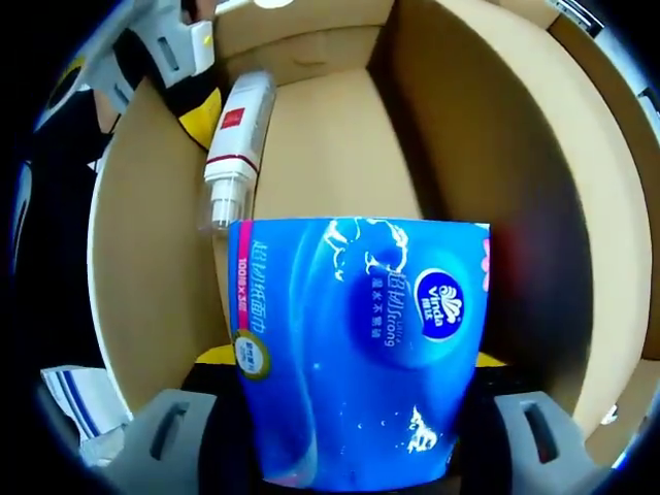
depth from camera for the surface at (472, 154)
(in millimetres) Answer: The surface at (472, 154) appears at a camera distance of 84mm.
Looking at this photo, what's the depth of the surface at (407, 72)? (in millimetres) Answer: The camera sees the surface at (407, 72) at a depth of 107mm.
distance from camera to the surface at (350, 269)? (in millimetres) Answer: The depth at the surface at (350, 269) is 60mm.
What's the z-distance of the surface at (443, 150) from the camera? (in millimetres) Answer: In this image, the depth of the surface at (443, 150) is roughly 106mm.
